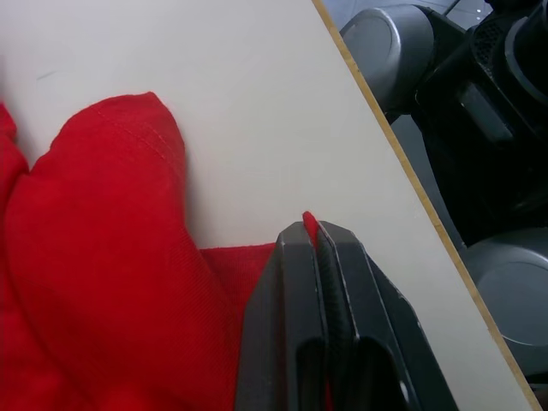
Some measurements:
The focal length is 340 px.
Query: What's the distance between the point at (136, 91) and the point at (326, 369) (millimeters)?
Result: Around 124 mm.
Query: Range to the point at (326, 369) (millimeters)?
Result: I'd estimate 60 mm.
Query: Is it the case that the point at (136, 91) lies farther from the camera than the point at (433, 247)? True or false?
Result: true
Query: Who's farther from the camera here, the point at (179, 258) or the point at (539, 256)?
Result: Farther: the point at (539, 256)
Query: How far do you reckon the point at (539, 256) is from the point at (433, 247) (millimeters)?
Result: Roughly 178 mm.
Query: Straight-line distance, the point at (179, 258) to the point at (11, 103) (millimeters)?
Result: 111 mm
